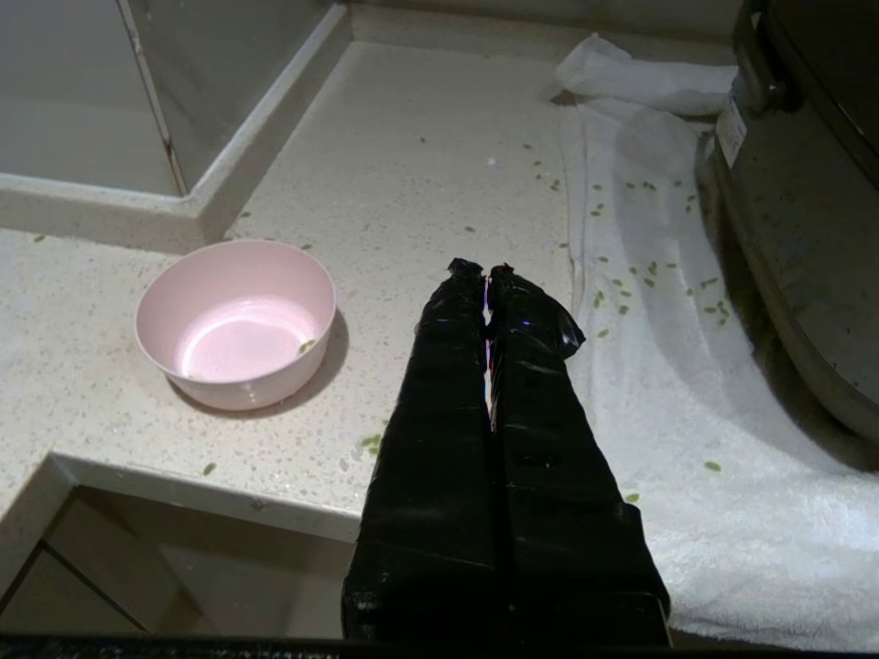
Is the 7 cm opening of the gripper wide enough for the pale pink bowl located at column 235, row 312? No
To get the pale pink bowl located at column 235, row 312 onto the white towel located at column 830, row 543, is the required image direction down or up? Down
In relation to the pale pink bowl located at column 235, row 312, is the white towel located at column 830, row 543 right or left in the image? Right
